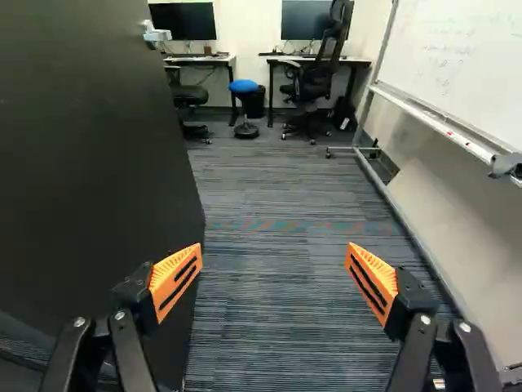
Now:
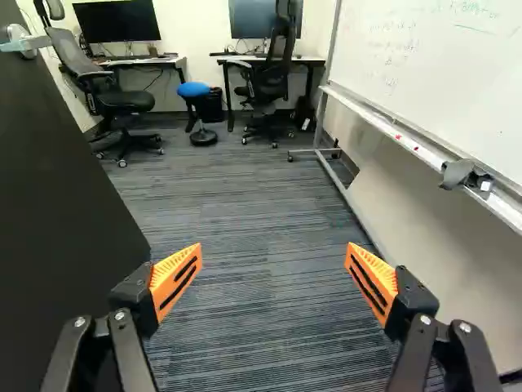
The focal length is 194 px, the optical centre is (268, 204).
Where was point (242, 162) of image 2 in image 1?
[282, 155]
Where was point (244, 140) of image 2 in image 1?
[284, 135]
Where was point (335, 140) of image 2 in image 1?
[375, 139]
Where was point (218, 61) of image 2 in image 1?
[268, 61]
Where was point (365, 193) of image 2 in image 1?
[405, 190]
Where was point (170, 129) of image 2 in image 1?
[215, 122]
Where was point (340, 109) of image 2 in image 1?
[384, 108]
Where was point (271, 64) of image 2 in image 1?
[319, 64]
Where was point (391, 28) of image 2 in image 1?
[448, 34]
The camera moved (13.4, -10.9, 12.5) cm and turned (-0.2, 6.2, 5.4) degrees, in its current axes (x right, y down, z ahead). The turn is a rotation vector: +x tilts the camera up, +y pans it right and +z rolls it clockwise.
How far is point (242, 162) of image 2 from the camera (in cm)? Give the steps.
In image 1: (282, 155)
Lens distortion: small
Corrected for the turn = (282, 155) rotated by (0.2, -6.2, -5.4) degrees = (256, 154)
Shift in x = 256 - 242 = 14 px
Pixels from centre = 256 - 268 = -12 px
Depth = (focal length * move right - pixels from centre * move ahead) / shift = (194 * 13.4 - (-12) * 12.5) / 14 = (2599.6 - (-150)) / 14 = 2749.6 / 14 = 196.4 cm
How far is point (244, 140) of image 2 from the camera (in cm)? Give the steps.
In image 1: (284, 135)
Lens distortion: small
Corrected for the turn = (284, 135) rotated by (0.2, -6.2, -5.4) degrees = (256, 134)
Shift in x = 256 - 244 = 12 px
Pixels from centre = 256 - 268 = -12 px
Depth = (focal length * move right - pixels from centre * move ahead) / shift = (194 * 13.4 - (-12) * 12.5) / 12 = (2599.6 - (-150)) / 12 = 2749.6 / 12 = 229.1 cm
